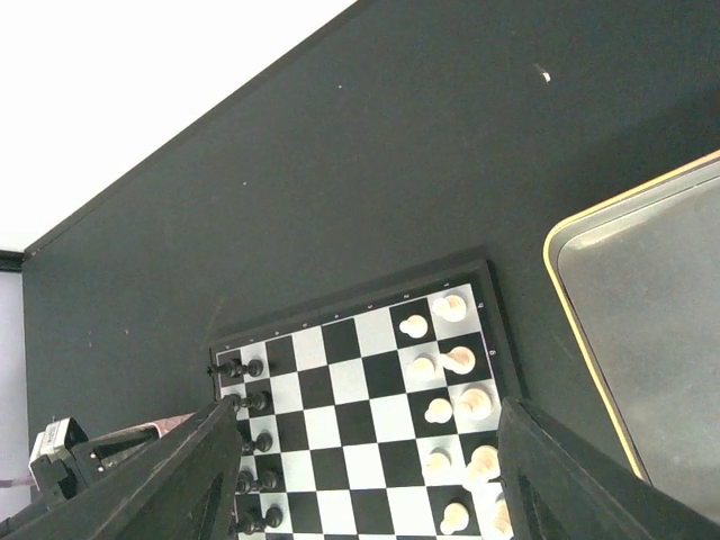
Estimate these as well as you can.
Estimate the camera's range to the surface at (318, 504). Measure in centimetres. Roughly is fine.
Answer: 34
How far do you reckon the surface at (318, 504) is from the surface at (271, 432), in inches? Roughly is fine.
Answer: 3
